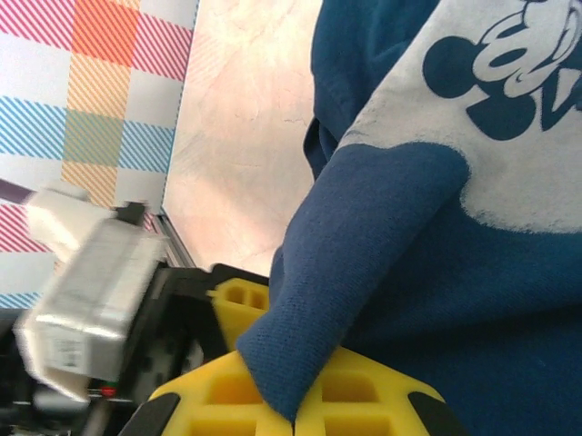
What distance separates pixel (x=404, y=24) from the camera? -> Around 0.200 metres
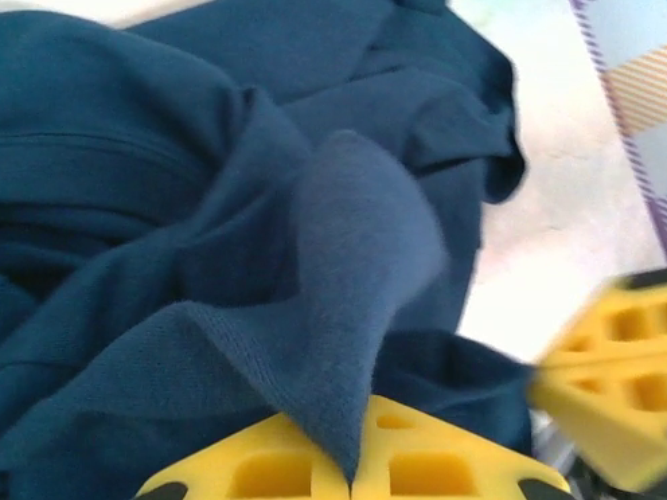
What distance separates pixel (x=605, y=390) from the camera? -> Around 0.137 metres
